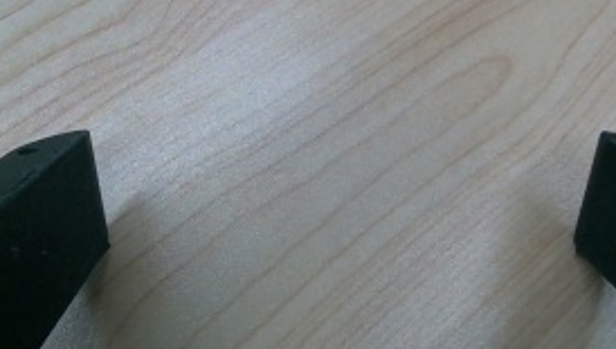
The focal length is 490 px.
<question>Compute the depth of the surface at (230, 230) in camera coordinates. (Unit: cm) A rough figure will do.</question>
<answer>10 cm</answer>
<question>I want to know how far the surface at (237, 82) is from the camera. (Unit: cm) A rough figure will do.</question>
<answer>11 cm</answer>
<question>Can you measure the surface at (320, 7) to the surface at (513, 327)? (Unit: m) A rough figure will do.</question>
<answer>0.08 m</answer>
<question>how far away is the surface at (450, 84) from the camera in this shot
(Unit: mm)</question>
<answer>109 mm</answer>
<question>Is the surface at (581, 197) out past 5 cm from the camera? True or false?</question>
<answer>true</answer>
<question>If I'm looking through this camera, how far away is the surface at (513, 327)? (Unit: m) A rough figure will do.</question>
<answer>0.09 m</answer>
